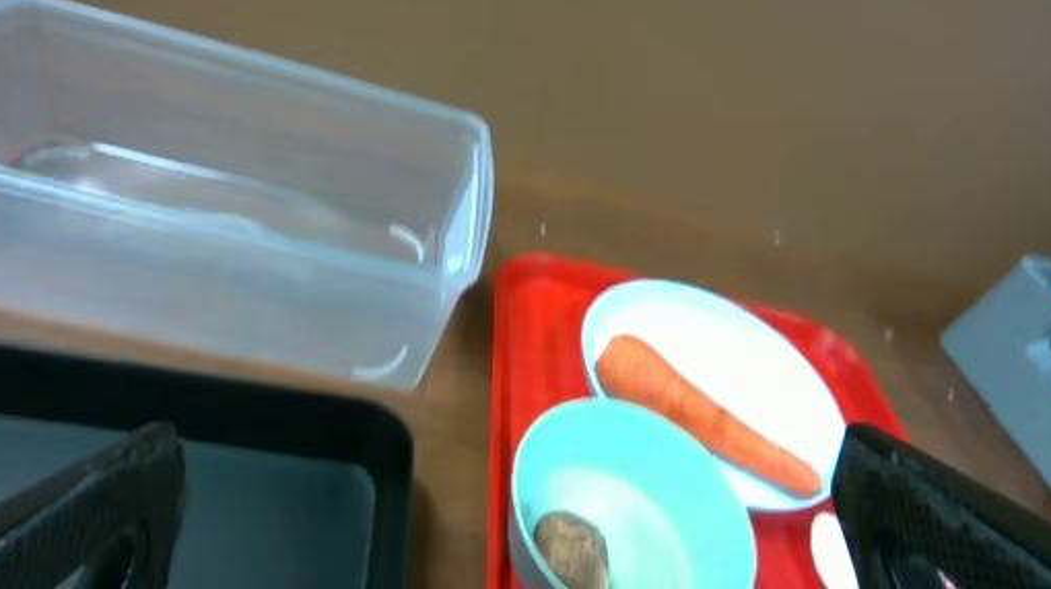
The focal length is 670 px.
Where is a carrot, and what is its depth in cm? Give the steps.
Location: (641, 379)
Opposite edges: (603, 350), (798, 496)
Apparent span = sqrt((798 - 603)^2 + (496 - 350)^2) = 244 px
Physical span ≈ 14.1 cm
Depth = focal length * physical span / apparent span = 670 * 14.1 / 244 = 38.7 cm
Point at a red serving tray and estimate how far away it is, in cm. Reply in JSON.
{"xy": [549, 287], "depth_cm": 49.1}
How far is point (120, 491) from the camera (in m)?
0.079
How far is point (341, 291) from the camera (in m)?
0.322
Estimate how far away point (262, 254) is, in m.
0.305
